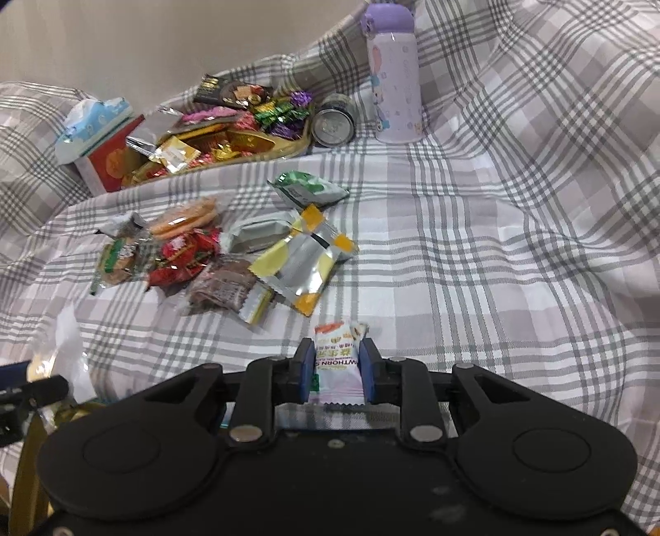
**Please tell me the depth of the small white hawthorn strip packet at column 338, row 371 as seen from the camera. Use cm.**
12.6 centimeters

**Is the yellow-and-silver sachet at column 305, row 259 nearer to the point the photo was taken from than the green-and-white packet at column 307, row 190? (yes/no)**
yes

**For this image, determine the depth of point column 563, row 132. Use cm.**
19.0 centimeters

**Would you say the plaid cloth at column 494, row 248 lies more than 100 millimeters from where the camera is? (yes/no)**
yes

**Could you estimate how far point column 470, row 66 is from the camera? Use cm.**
33.5 centimeters

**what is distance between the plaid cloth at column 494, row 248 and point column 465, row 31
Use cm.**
31.6 centimeters

